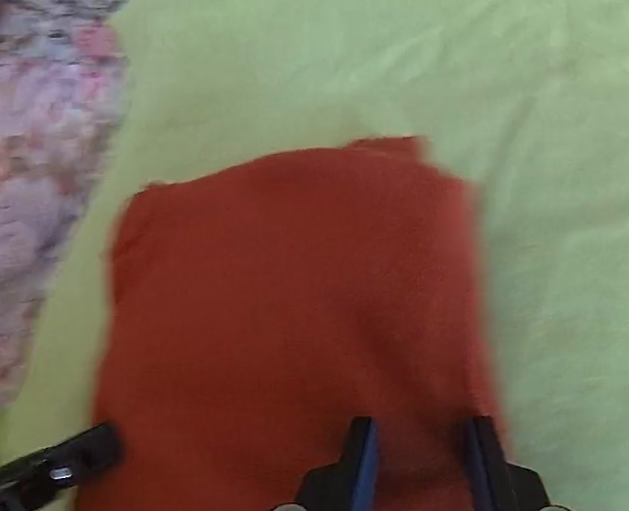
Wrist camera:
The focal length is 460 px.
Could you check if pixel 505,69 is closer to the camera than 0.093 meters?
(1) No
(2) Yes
1
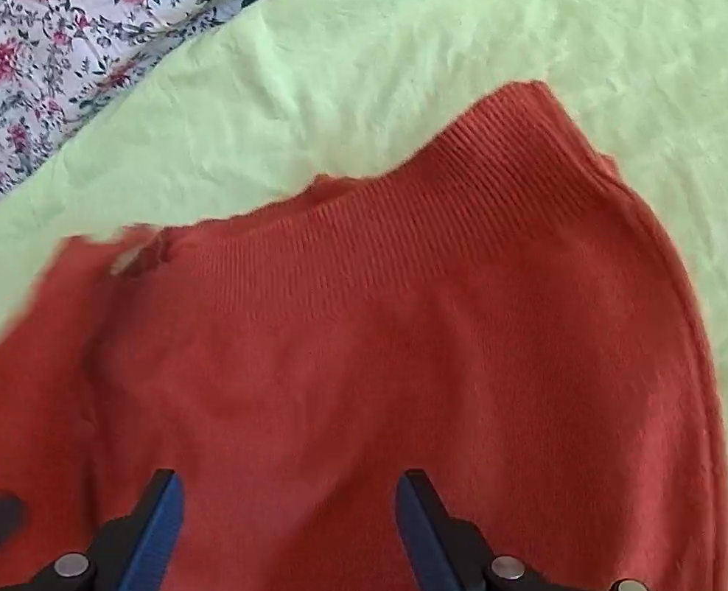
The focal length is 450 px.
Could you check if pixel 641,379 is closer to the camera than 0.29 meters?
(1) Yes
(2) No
1
